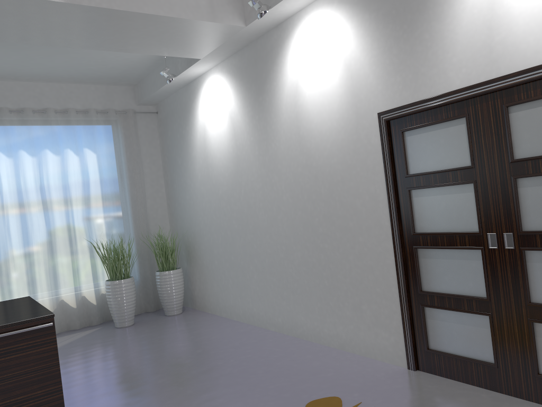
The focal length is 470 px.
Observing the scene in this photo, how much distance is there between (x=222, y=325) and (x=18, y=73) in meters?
4.18

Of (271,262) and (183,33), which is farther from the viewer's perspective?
(271,262)

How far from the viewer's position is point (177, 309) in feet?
22.2

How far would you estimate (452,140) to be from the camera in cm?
328

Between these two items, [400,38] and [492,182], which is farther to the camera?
[400,38]

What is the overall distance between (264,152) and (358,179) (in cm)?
142

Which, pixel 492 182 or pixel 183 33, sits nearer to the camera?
pixel 492 182

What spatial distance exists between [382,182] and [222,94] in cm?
272

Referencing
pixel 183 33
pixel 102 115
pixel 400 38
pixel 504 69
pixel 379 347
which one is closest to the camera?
pixel 504 69

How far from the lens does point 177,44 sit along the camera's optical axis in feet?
16.1

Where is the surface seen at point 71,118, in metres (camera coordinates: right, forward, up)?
(-2.84, 6.69, 1.21)

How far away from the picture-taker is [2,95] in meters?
6.32

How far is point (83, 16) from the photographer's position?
13.0 feet

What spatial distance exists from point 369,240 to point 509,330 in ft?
4.18

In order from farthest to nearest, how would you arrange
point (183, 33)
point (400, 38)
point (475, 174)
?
1. point (183, 33)
2. point (400, 38)
3. point (475, 174)

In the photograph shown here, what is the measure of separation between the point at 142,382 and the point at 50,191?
3.51m

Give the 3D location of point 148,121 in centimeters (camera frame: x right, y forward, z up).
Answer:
(-194, 744, 130)

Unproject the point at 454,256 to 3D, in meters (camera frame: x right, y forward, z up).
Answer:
(1.31, 3.36, -0.38)

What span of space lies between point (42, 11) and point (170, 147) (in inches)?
137

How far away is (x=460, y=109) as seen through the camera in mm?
3186

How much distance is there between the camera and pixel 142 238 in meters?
7.17

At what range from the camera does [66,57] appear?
5.73 meters

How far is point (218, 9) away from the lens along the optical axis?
4.46 m
